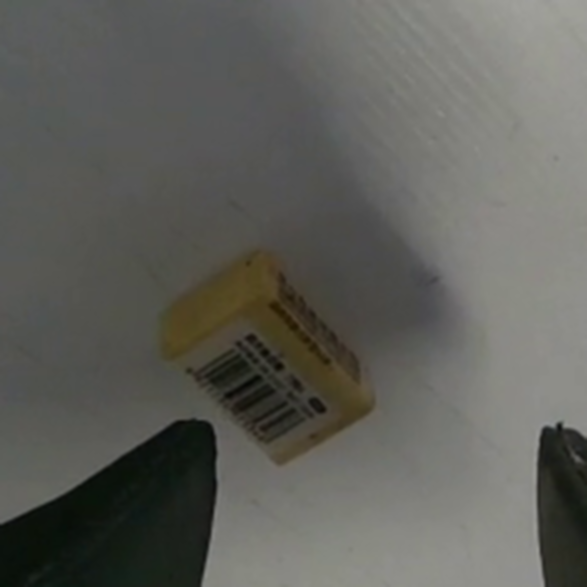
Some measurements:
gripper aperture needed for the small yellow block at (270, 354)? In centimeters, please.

2.3 cm

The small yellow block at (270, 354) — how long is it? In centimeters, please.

3.4 cm

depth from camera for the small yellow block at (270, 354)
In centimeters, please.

16.1 cm

